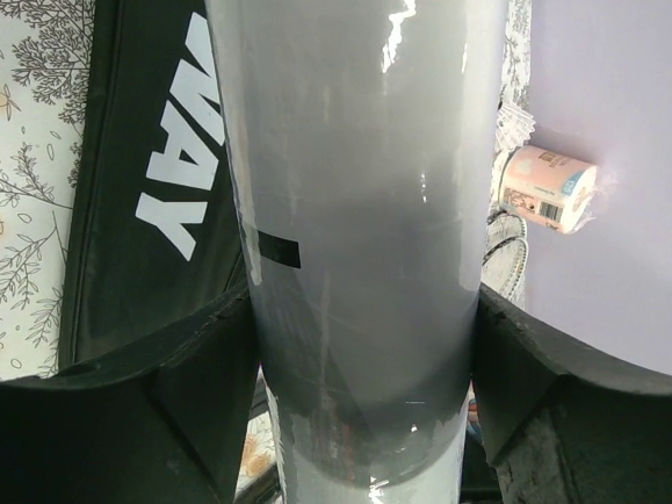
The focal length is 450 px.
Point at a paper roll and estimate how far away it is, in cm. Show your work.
Pixel: (547, 187)
Endpoints: (502, 173), (588, 202)
Size in the image = sqrt((588 - 502)**2 + (202 - 173)**2) = 91 px
Actual size ~ 12.9 cm
Distance from the camera = focal length * actual size / size in the image = 450 * 12.9 / 91 = 63.8 cm
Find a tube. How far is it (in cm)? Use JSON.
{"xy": [359, 54], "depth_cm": 7.3}
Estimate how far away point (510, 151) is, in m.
0.678
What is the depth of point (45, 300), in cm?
26.7
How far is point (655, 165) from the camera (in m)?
0.609
